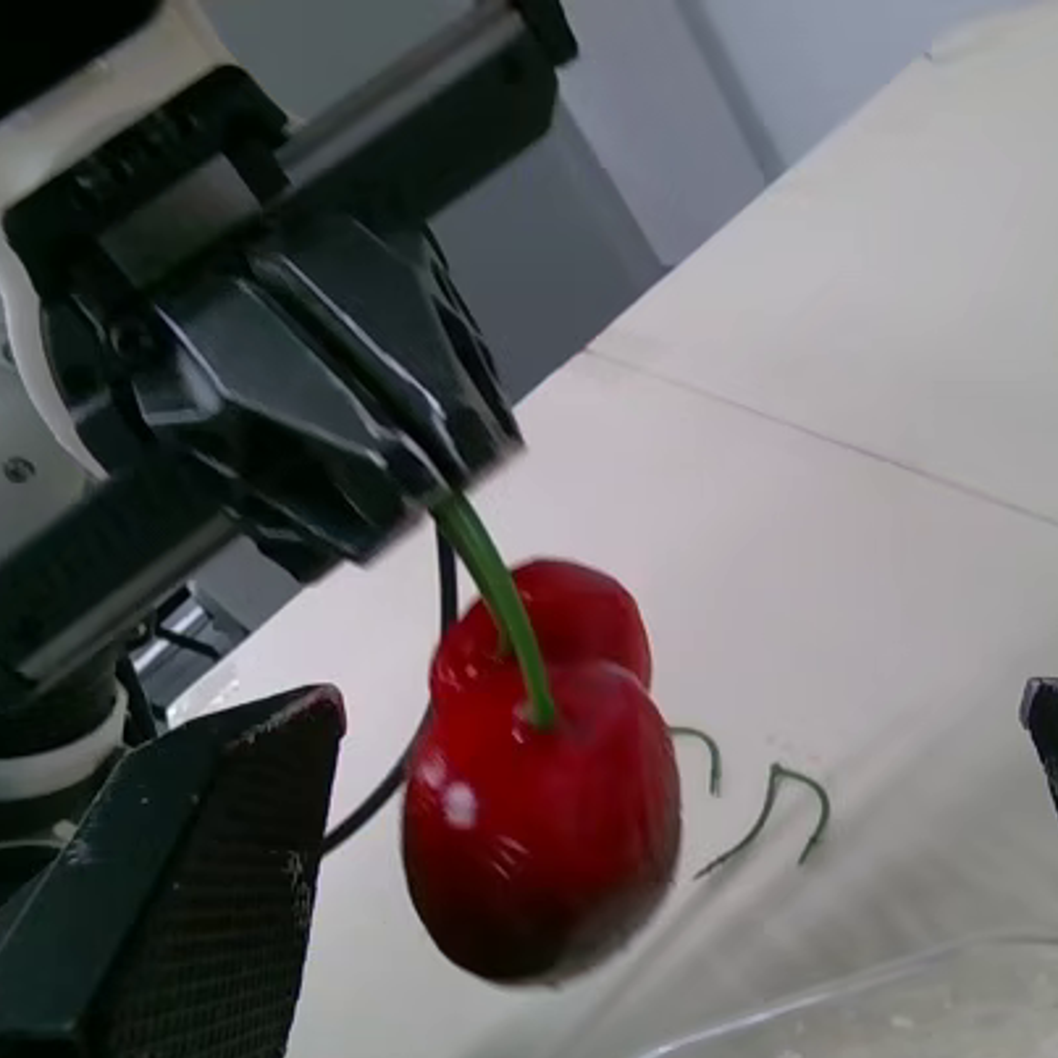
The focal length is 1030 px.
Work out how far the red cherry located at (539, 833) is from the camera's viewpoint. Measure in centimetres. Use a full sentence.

The red cherry located at (539, 833) is at a depth of 10cm.

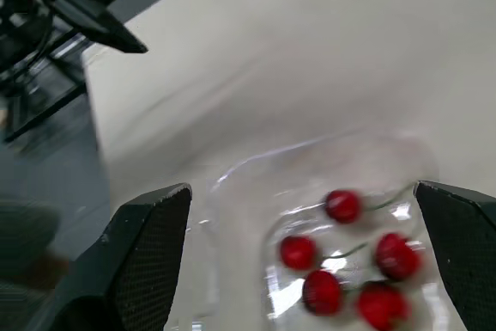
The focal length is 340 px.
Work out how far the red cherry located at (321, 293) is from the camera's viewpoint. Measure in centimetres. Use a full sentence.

The red cherry located at (321, 293) is at a depth of 22cm.

